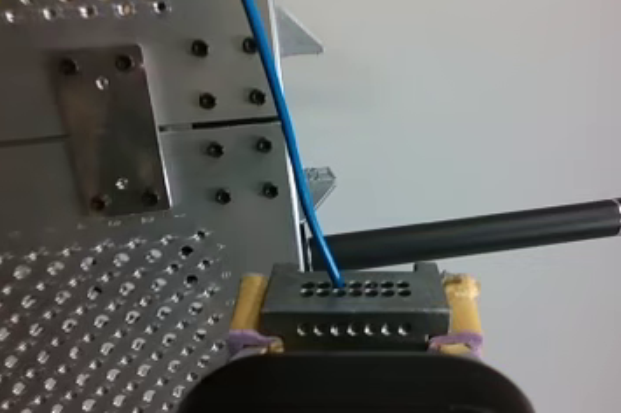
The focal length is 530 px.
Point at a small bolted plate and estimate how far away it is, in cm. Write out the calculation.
Location: (97, 76)
Opposite edges: (92, 49), (124, 214)
Apparent span = sqrt((124 - 92)**2 + (214 - 49)**2) = 168 px
True span ~ 9.7 cm
Distance from the camera = focal length * true span / apparent span = 530 * 9.7 / 168 = 30.6 cm
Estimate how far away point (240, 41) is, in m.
0.318
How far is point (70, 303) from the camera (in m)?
0.341
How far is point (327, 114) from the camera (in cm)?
36.5
